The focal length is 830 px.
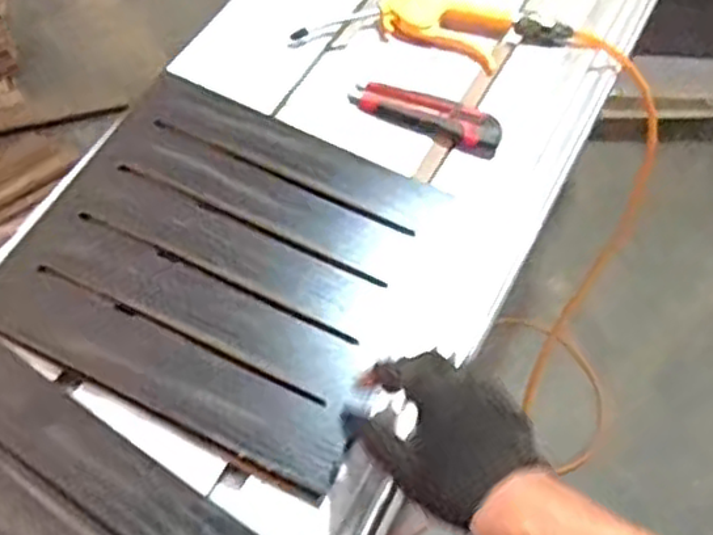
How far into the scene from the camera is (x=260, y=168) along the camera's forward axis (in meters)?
0.75

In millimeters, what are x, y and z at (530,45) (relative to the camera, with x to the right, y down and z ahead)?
(183, -234, 880)

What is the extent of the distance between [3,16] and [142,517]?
144.2 centimetres

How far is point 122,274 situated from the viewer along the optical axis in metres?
0.69

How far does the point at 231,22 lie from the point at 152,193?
0.23m

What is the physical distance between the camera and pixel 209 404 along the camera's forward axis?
62.8 centimetres

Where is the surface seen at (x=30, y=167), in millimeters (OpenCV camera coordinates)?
(-650, -200, 1660)

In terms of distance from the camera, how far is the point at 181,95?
780mm

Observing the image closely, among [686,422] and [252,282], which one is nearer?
[252,282]

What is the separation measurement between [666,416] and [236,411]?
4.247 feet

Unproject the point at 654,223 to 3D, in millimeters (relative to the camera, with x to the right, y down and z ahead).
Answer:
(645, -95, 1811)

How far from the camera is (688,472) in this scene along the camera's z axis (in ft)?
5.39

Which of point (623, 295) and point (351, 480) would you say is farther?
point (623, 295)

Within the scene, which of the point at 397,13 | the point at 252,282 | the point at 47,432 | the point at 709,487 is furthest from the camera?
the point at 709,487

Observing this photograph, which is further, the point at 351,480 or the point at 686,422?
the point at 686,422

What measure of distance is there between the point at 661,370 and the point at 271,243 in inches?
49.27

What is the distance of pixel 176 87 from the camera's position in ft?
2.57

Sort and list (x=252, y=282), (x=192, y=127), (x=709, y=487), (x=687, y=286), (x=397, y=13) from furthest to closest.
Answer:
(x=687, y=286) → (x=709, y=487) → (x=397, y=13) → (x=192, y=127) → (x=252, y=282)

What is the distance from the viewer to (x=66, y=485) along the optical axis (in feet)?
1.90

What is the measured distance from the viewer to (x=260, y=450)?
2.030 ft

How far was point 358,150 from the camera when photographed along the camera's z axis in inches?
30.99

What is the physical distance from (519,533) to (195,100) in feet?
1.61

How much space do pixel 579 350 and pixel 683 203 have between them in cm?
41.8
